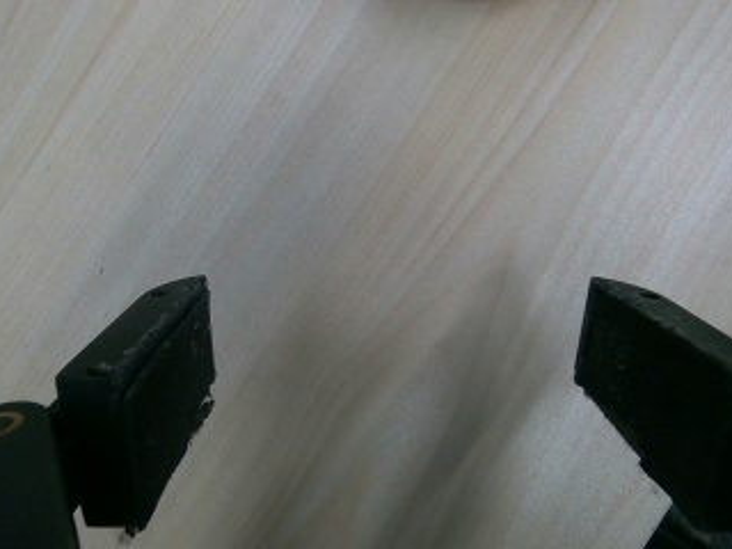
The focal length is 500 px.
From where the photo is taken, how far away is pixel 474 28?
12.8 cm

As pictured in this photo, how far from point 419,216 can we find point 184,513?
98mm

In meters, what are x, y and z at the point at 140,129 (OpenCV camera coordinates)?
(-0.060, -0.039, 0.130)

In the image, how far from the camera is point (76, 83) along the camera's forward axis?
131 millimetres

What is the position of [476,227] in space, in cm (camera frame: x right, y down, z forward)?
(2.8, -1.2, 12.6)

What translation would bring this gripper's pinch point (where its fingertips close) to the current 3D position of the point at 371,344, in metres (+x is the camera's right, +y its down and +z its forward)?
(-0.006, 0.011, 0.013)

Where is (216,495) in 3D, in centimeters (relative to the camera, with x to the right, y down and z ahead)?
(-3.9, 5.7, 12.6)

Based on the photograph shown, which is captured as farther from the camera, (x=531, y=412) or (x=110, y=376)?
(x=531, y=412)

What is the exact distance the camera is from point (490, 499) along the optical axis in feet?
0.406

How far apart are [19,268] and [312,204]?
0.267 feet

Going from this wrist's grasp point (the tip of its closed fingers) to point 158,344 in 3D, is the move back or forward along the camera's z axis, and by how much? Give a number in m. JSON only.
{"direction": "back", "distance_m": 0.040}

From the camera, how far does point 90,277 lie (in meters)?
0.129

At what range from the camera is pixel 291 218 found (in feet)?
0.418

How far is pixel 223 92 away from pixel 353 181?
0.042m

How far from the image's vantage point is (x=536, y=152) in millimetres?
126

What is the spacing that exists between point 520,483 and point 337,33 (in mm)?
124

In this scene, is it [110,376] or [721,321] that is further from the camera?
[721,321]

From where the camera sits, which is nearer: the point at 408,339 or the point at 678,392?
the point at 678,392

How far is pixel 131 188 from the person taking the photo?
129mm

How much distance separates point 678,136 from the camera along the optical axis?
125 mm

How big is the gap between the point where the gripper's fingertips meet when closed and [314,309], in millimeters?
24

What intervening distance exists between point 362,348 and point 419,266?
25 mm

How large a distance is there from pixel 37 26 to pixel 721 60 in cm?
18.0

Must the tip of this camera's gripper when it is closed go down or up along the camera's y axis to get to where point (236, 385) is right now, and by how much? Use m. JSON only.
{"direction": "down", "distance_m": 0.022}

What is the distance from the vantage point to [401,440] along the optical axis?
0.125m
